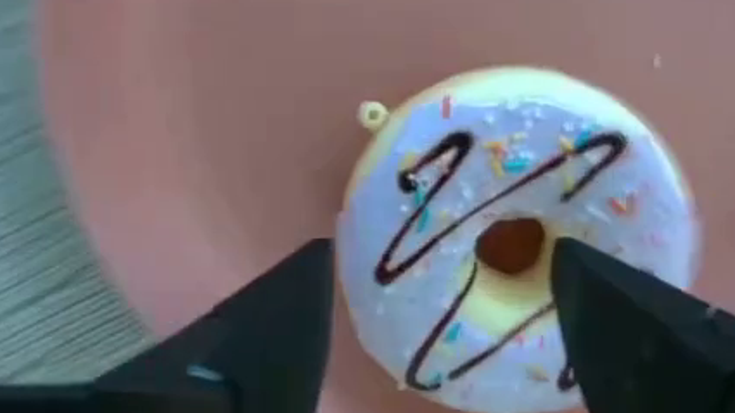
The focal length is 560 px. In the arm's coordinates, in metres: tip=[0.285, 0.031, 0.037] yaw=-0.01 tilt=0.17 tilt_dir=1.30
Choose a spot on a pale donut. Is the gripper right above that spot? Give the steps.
Pale donut: pixel (517, 254)
Going straight down, the gripper lands at: (449, 249)
Gap right in the picture ≈ 0.019 m
Gap up in the picture ≈ -0.006 m
Picture right, in the arm's axes = (cos(yaw), sin(yaw)) = (cos(-0.01), sin(-0.01)) = (1.000, -0.010)
Picture up, in the arm's axes = (-sin(yaw), cos(yaw)) = (0.010, 1.000)
Move = gap right × picture right + gap up × picture up = 0.019 × (1.000, -0.010) + (-0.006) × (0.010, 1.000) = (0.019, -0.006) m
Target = tip + move = (0.285, 0.031) + (0.019, -0.006) = (0.304, 0.025) m
Length of the move = √(0.019² + (-0.006)²) = 0.01992 m
Lined up (within 0.02 m)? 0.01992 < 0.02, so yes
